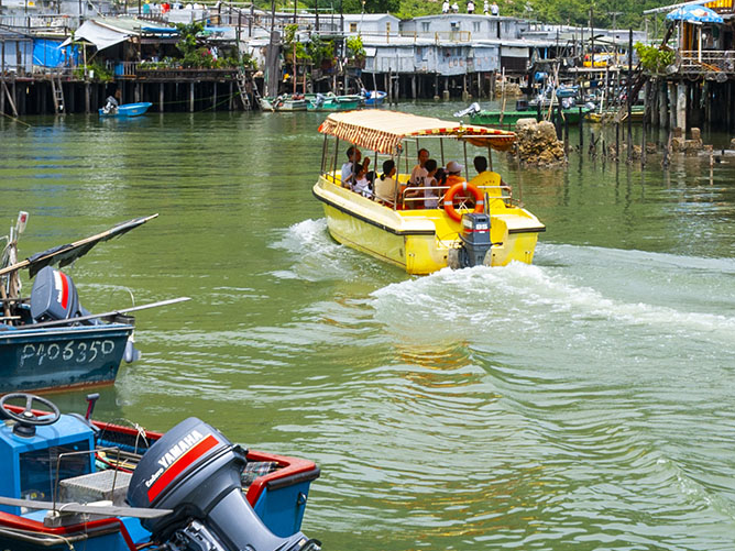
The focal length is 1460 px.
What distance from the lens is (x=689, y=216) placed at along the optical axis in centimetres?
3489

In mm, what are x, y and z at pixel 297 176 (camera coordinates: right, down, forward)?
(-2195, -3135, 46698)

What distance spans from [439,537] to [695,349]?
303 inches

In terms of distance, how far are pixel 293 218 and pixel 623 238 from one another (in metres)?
8.59

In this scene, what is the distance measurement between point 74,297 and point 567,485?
694cm

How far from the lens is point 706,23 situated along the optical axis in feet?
219

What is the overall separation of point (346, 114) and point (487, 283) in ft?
30.5

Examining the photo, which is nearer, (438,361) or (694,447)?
(694,447)

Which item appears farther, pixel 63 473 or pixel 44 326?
pixel 44 326

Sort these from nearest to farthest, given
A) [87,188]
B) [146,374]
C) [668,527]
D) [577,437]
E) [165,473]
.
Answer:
[165,473], [668,527], [577,437], [146,374], [87,188]

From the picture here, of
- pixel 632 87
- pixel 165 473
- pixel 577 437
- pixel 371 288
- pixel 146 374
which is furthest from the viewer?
pixel 632 87

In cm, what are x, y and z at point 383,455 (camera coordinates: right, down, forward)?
(17, 186, 1520)

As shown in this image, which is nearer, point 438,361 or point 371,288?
point 438,361

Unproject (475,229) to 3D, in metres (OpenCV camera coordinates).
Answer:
(1.77, -0.76, 23.95)

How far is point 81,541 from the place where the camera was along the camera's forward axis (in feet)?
33.8

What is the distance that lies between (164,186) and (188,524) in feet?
109

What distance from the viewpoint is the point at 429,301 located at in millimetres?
22985

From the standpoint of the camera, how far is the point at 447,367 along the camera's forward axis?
62.0ft

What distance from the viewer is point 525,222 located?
24.6 meters

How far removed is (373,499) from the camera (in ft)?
45.2

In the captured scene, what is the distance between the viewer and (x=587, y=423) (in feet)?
52.8

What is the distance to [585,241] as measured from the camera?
1207 inches

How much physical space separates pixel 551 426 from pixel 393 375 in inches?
119
